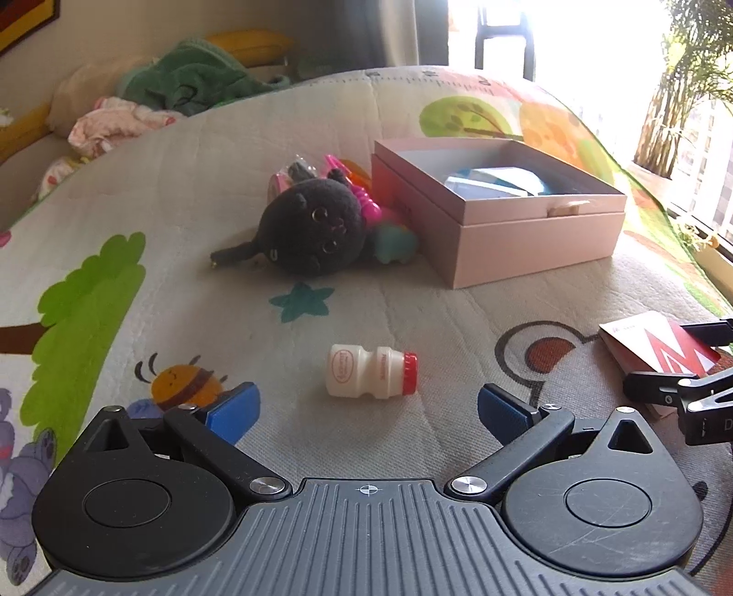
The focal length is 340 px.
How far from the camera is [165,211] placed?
350mm

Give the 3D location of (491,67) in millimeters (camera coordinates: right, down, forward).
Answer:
(1137, -2145, 2435)

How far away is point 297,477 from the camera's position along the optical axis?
139 millimetres

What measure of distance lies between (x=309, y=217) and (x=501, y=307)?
14.5 cm

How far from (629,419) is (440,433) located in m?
0.097

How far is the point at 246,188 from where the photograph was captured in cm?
37.7

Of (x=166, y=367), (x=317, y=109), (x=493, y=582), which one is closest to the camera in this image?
(x=493, y=582)

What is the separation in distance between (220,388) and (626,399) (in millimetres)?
243

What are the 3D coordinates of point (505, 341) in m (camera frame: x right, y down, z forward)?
(0.088, 0.024, 0.203)

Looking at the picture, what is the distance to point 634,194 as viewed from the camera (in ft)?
1.589

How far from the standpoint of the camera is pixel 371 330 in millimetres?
216

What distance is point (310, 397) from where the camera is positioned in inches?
6.92

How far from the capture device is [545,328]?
0.693ft

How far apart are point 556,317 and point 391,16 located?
78.5 centimetres

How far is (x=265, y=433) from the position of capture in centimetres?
15.8

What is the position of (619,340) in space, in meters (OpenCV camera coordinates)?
(0.165, 0.024, 0.179)

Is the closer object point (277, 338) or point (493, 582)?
point (493, 582)

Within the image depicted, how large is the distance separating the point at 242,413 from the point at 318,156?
36.6 cm

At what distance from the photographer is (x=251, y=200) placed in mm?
374

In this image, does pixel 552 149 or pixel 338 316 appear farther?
pixel 552 149

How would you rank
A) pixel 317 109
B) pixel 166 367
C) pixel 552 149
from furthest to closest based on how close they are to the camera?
pixel 552 149, pixel 317 109, pixel 166 367

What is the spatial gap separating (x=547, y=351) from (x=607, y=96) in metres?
2.471
